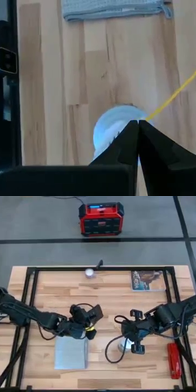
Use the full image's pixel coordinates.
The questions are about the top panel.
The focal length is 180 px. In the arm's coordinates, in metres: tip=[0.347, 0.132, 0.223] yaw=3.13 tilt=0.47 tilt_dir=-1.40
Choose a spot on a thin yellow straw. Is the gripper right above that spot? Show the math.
Thin yellow straw: pixel (194, 71)
Going straight down, the gripper lands at: (139, 120)
Error right in the image ~ 0.105 m
Error up in the image ~ 0.092 m
Image right, in the arm's axes = (cos(yaw), sin(yaw)) = (cos(3.13), sin(3.13)) = (-1.000, 0.012)
Image up, in the arm's axes = (-sin(yaw), cos(yaw)) = (-0.012, -1.000)
Move = error right * image right + error up * image up = 0.105 * (-1.000, 0.012) + 0.092 * (-0.012, -1.000) = (-0.106, -0.091) m
New position = tip + move = (0.347, 0.132) + (-0.106, -0.091) = (0.241, 0.041) m
Length of the move = sqrt((-0.106)**2 + (-0.091)**2) = 0.140 m
Lined up (within 0.02 m)? 0.140 >= 0.02, so no
